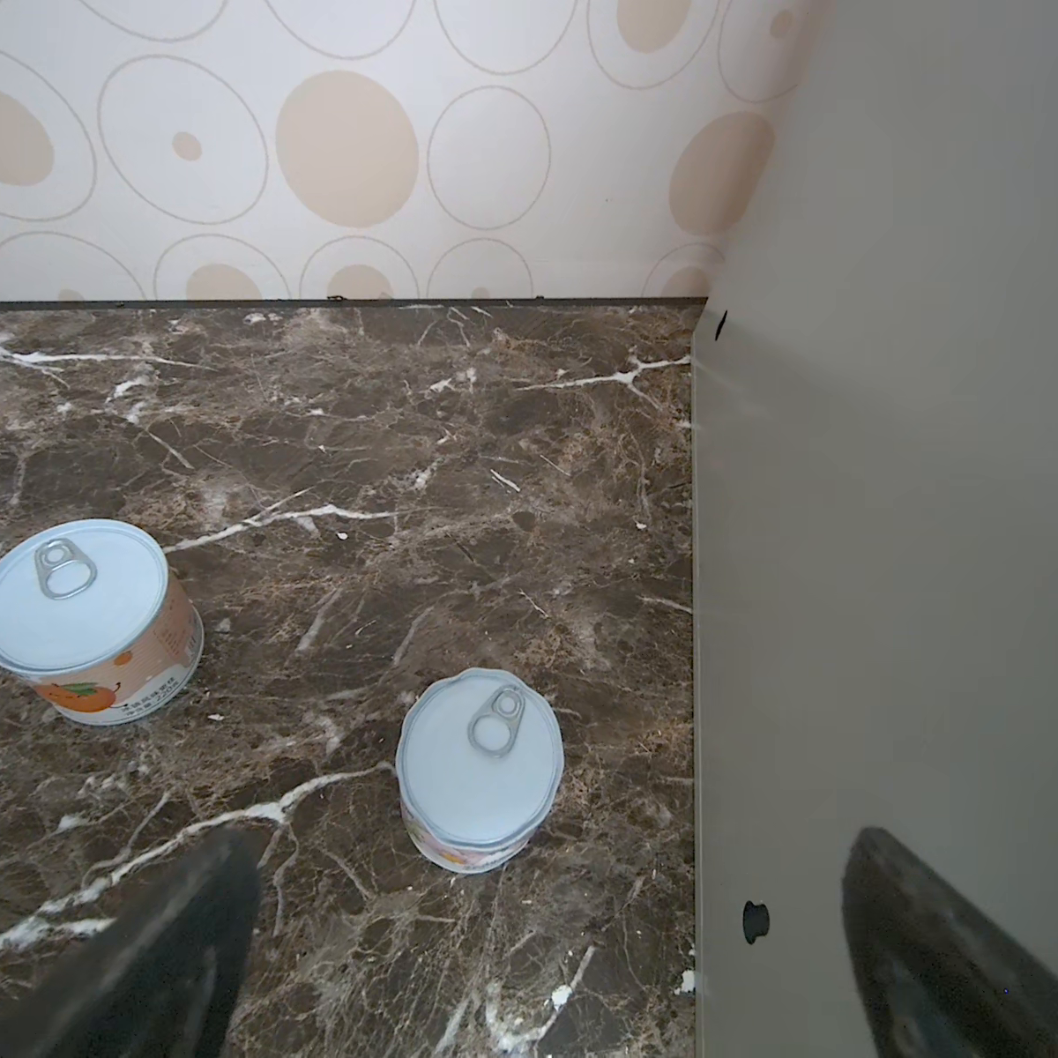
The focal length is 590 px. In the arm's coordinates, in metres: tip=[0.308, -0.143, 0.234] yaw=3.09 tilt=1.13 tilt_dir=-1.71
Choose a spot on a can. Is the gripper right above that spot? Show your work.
Can: at (87, 619)
Where the gripper would land: (452, 967)
Error right in the image ≈ -0.176 m
Error up in the image ≈ 0.118 m
Image right, in the arm's axes = (cos(yaw), sin(yaw)) = (cos(3.09), sin(3.09)) = (-0.999, 0.052)
Image up, in the arm's axes = (-sin(yaw), cos(yaw)) = (-0.052, -0.999)
Move = error right * image right + error up * image up = -0.176 * (-0.999, 0.052) + 0.118 * (-0.052, -0.999) = (0.170, -0.127) m
New position = tip + move = (0.308, -0.143) + (0.170, -0.127) = (0.478, -0.270) m
Length of the move = sqrt(0.170^2 + (-0.127)^2) = 0.212 m
Lined up (within 0.02 m)? 0.212 >= 0.02, so no
